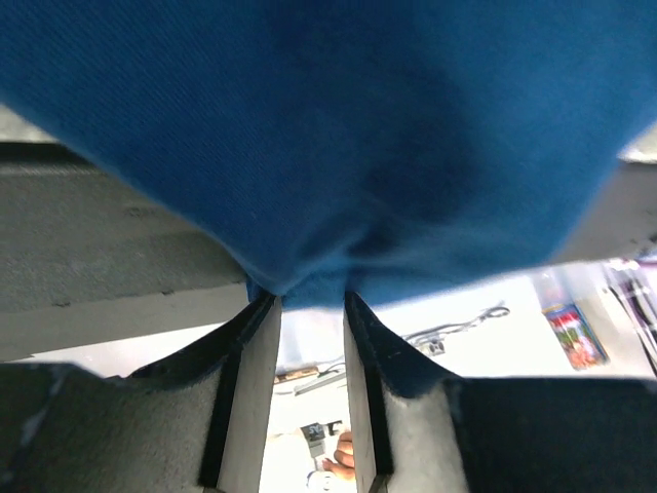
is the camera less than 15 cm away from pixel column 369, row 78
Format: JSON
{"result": true}
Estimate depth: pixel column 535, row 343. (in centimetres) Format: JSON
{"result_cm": 82.5}
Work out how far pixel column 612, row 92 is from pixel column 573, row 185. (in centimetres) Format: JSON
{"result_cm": 1.9}
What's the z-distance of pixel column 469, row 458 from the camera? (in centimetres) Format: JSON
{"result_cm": 2.9}
